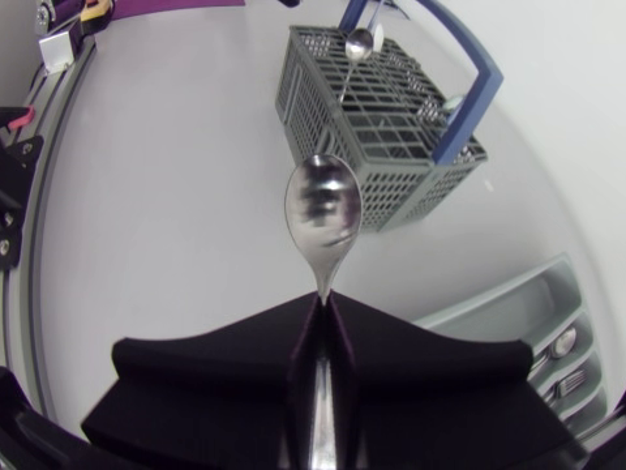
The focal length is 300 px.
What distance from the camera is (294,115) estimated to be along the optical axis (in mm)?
314

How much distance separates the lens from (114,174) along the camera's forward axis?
0.271 metres

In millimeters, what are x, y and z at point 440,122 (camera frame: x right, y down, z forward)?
(119, -106, 247)

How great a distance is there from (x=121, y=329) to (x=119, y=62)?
427 mm

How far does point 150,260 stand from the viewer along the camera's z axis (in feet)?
0.802

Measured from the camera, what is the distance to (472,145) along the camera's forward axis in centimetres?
24.0

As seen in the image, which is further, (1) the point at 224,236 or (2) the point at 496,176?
(2) the point at 496,176

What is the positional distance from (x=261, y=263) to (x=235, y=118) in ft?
0.646

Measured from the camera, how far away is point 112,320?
0.210 meters

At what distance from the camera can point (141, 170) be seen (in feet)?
0.927

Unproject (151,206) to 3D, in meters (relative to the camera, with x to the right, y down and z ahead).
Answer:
(-0.163, -0.026, 0.267)

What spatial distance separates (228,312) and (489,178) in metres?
0.445

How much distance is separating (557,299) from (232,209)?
0.461 meters

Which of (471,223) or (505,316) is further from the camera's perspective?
(471,223)

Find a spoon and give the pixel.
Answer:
[322,214]

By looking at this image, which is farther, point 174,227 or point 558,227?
point 558,227

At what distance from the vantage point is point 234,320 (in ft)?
0.793

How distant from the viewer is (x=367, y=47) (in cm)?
25.3
